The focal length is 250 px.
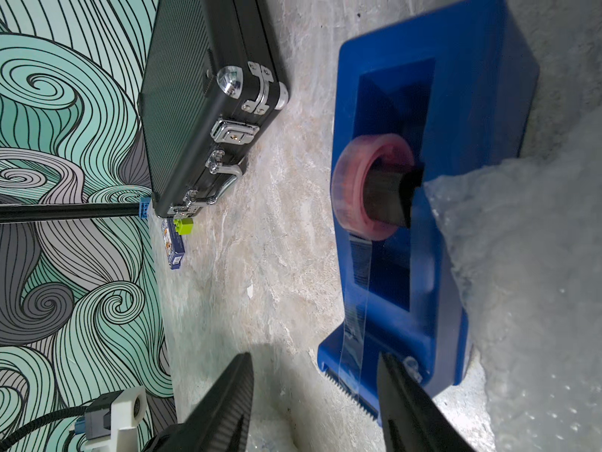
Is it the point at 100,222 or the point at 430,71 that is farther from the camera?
the point at 100,222

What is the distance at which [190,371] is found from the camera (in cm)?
50.0

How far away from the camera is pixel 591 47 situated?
95 mm

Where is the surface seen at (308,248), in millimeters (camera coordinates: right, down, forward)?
(7, 19, 230)

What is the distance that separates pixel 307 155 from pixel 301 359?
17.8 centimetres

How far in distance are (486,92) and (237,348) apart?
1.175ft

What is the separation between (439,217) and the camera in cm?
7.7

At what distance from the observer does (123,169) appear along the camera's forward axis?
2.062 ft

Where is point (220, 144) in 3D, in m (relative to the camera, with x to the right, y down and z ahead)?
(-0.080, -0.076, 0.257)

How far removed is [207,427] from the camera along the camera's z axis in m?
0.063

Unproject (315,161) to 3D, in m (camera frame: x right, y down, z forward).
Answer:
(0.014, -0.052, 0.218)

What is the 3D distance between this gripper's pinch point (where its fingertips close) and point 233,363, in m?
0.028

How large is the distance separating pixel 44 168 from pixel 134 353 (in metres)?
0.479

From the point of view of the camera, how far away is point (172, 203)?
360mm

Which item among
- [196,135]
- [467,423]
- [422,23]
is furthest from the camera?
[196,135]

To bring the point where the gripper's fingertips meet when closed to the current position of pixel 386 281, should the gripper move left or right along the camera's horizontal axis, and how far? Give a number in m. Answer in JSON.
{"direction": "right", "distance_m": 0.039}

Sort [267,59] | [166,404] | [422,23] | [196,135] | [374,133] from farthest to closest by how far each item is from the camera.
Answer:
1. [166,404]
2. [196,135]
3. [267,59]
4. [374,133]
5. [422,23]

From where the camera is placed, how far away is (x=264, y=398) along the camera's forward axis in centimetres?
29.8

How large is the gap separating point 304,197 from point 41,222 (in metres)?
0.800

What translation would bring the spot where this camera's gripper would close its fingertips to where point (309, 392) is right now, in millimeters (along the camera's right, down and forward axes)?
(5, 95, 142)

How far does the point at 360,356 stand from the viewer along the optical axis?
0.120m

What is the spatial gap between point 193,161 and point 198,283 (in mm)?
236

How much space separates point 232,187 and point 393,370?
0.967 feet

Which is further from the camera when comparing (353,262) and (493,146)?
(353,262)

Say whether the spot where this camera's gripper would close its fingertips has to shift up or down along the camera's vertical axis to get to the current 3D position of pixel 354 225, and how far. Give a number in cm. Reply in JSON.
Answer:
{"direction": "up", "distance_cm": 5.0}

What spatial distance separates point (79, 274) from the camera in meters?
0.688

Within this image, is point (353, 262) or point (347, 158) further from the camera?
point (353, 262)
